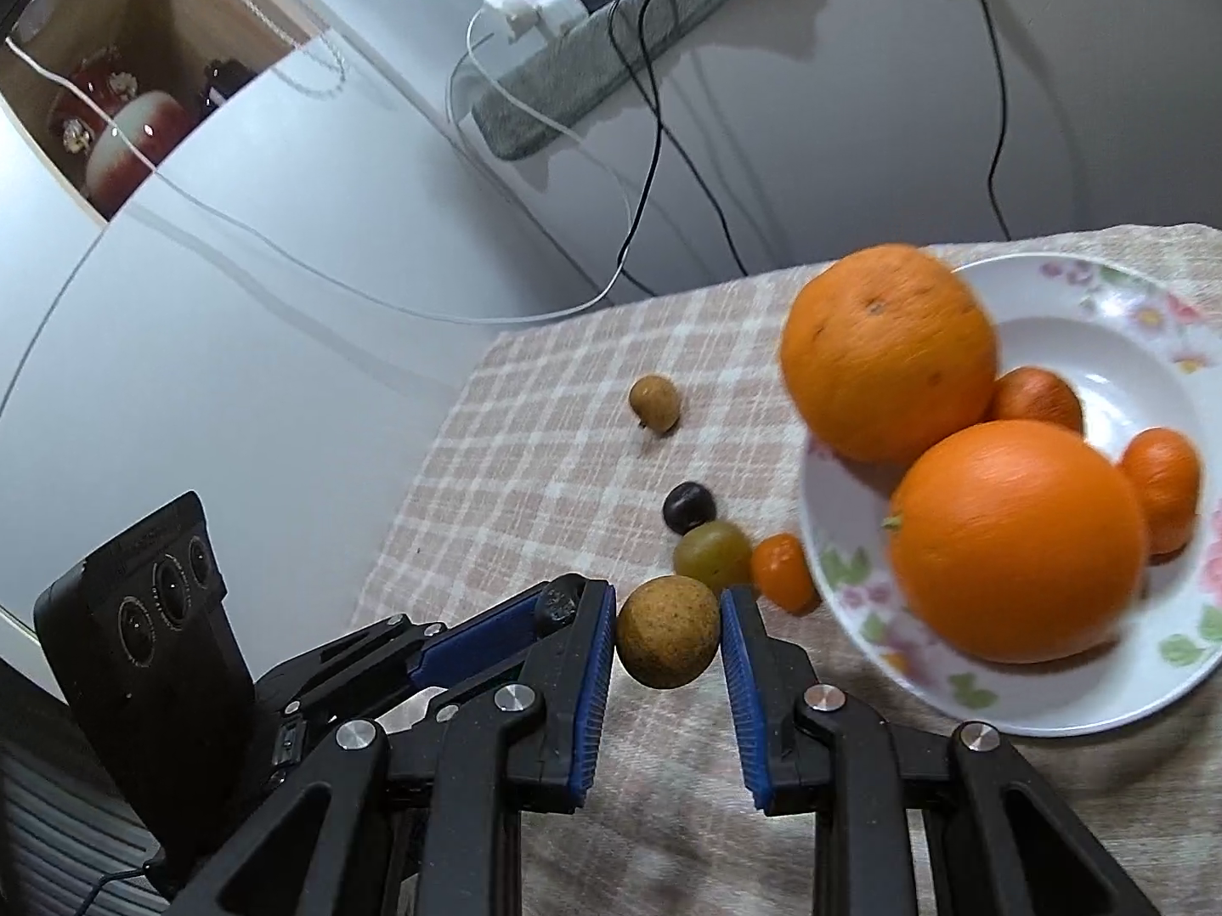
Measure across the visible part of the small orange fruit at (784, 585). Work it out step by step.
Actual span ≈ 3.1 cm
Edges: (768, 537), (795, 615)
Span in the image = √((795 − 768)² + (615 − 537)²) = 83 px
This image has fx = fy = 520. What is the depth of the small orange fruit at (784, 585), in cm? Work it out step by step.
Distance = focal length × actual span ÷ span in the image = 520 × 3.1 ÷ 83 = 19.4 cm
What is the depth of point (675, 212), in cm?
47.7
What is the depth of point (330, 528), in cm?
39.1
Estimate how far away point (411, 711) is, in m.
0.274
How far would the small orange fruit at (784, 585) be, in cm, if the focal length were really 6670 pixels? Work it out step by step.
Distance = focal length × actual span ÷ span in the image = 6670 × 3.1 ÷ 83 = 249.1 cm
